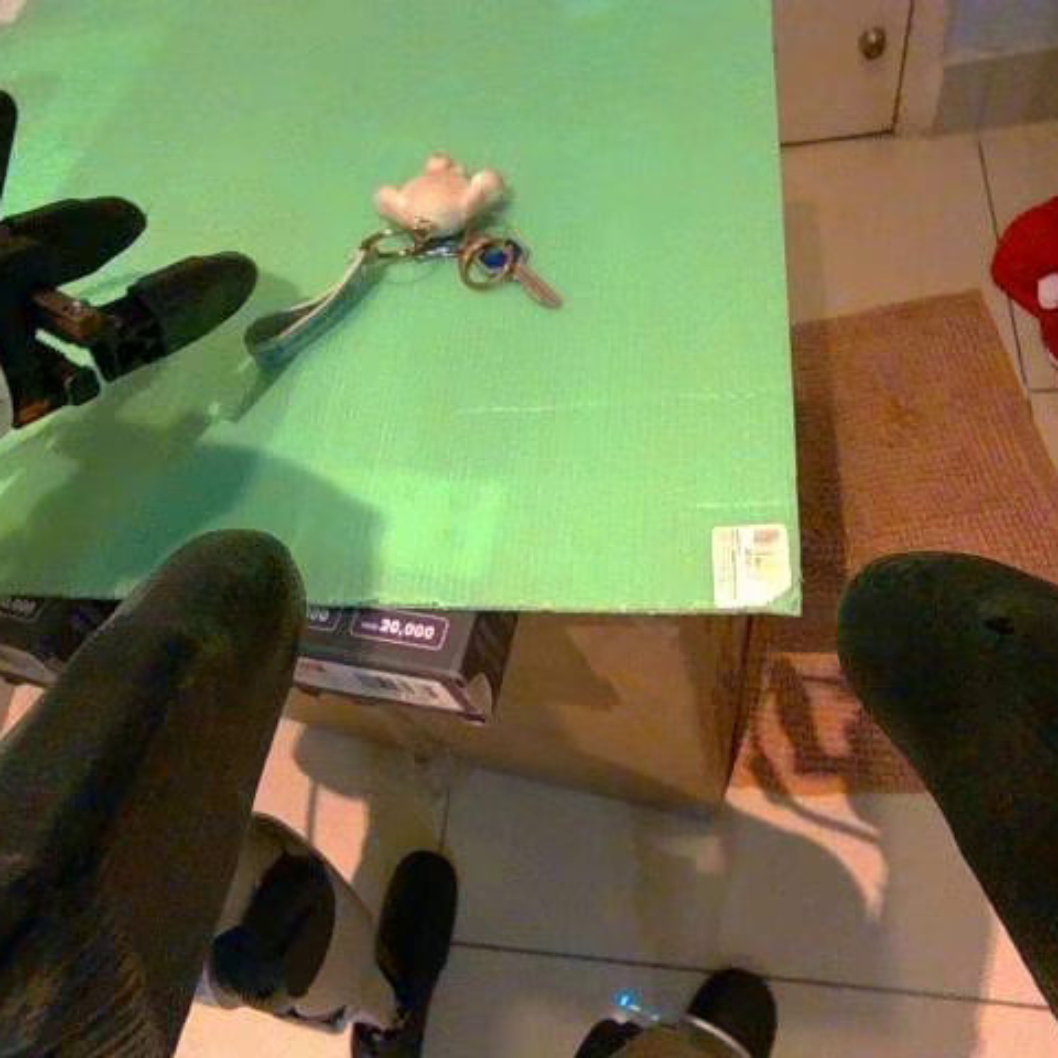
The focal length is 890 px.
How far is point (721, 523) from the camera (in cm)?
28.6
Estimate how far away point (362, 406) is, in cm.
33.9
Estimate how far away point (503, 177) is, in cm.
38.5
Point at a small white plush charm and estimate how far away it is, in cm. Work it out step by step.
Location: (439, 199)
Opposite edges: (396, 224), (482, 170)
Size in pixels = √((482 − 396)² + (224 − 170)²) = 102 px
Physical size ≈ 4.2 cm
Distance from the camera = focal length × physical size / size in pixels = 890 × 4.2 / 102 = 36.6 cm
